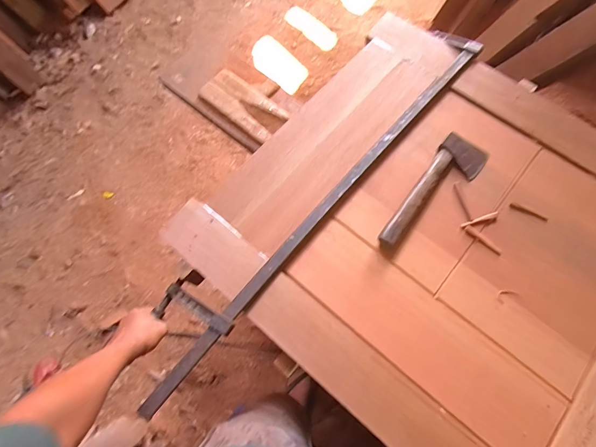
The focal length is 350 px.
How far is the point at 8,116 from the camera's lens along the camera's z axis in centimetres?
181.2

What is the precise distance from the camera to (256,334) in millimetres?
1406

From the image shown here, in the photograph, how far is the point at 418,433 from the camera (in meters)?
0.611

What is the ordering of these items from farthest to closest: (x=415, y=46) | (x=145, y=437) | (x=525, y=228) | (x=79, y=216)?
(x=79, y=216), (x=145, y=437), (x=415, y=46), (x=525, y=228)

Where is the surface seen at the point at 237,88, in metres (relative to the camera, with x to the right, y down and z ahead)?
(-0.158, -0.360, 0.962)

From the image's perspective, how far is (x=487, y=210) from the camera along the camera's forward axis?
72.8 centimetres

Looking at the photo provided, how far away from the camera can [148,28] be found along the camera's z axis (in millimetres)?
1933

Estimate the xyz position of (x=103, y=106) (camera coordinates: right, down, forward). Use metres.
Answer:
(-0.948, -0.574, 1.820)

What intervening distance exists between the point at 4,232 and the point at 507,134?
2005 mm

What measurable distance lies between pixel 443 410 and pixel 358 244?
340mm

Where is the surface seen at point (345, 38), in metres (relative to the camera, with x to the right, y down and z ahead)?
(0.238, -0.912, 1.737)

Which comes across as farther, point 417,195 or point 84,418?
point 417,195

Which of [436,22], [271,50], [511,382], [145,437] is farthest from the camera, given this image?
[271,50]

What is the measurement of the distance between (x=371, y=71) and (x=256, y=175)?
1.311 feet

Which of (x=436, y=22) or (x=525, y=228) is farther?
(x=436, y=22)

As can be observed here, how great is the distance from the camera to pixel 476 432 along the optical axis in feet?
1.948

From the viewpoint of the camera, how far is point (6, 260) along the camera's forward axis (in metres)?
1.669

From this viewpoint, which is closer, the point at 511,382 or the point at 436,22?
the point at 511,382

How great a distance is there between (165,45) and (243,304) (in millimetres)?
1690

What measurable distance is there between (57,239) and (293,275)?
55.02 inches

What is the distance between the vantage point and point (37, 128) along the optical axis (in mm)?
1809

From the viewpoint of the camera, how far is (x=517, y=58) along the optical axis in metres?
1.150

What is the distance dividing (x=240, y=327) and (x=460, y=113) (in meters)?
1.070
